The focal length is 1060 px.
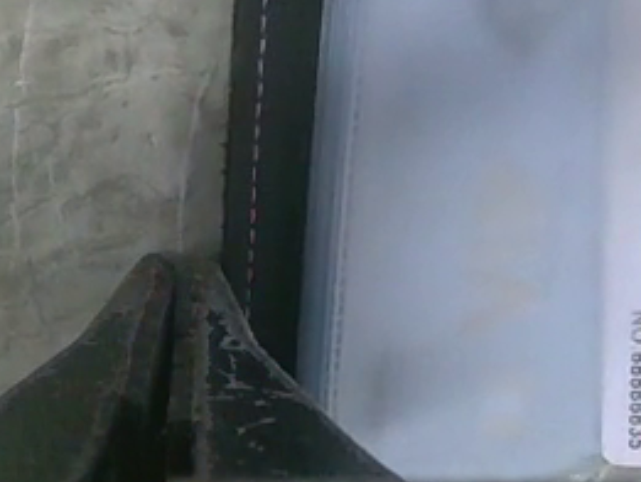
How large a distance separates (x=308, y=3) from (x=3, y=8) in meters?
0.040

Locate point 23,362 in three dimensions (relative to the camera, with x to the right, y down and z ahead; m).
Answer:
(-0.043, 0.017, 0.150)

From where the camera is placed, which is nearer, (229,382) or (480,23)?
(229,382)

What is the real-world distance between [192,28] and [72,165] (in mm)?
25

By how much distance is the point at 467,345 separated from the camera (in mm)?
157

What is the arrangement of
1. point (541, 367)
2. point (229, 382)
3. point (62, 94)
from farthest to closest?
point (541, 367), point (62, 94), point (229, 382)

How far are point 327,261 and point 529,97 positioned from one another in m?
0.035

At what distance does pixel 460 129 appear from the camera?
146mm

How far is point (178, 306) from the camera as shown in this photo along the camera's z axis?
123mm

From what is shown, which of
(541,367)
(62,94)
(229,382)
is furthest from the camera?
(541,367)

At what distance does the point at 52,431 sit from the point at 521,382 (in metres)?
0.093

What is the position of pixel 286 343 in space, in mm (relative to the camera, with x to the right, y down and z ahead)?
(-5, 14, 152)

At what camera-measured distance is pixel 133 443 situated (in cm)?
8.6

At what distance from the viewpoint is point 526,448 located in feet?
0.548

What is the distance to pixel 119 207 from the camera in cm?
14.6

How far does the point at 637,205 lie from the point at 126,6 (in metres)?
0.078

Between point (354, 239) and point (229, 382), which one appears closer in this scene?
point (229, 382)

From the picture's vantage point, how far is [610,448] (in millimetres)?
171

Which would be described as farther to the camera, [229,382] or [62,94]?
[62,94]

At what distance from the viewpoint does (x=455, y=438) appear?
0.532ft

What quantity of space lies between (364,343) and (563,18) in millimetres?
52

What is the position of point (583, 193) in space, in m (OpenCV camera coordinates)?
(0.037, -0.007, 0.154)

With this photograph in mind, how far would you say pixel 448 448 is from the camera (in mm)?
162
